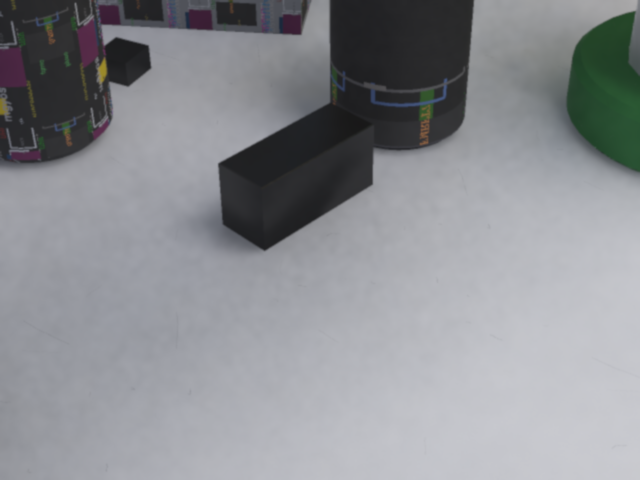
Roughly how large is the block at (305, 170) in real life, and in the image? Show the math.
True span ≈ 8.5 cm
Edges: (222, 217), (373, 134)
Span in the image = √((373 - 222)² + (217 - 134)²) = 172 px
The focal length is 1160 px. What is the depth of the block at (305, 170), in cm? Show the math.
Depth = focal length × true span / span in the image = 1160 × 8.5 / 172 = 57.3 cm
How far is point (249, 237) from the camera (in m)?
0.55
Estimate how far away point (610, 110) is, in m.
0.59
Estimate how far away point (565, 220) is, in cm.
56.3
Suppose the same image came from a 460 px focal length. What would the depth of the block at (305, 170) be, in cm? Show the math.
Depth = focal length × true span / span in the image = 460 × 8.5 / 172 = 22.7 cm
